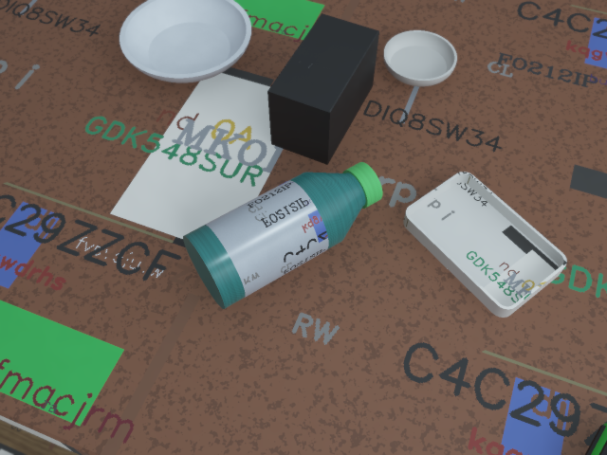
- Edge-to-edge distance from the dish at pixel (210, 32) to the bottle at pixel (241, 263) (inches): 5.3
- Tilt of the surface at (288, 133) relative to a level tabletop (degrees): 90
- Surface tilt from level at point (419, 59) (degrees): 0
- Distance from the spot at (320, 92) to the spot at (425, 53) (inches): 5.9
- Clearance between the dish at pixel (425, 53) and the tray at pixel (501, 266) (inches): 3.7
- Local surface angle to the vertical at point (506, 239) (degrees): 90
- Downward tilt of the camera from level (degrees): 57
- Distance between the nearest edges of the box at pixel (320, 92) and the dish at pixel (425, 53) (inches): 0.6
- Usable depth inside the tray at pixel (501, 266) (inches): 0.4
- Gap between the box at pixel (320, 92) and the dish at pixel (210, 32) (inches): 2.3
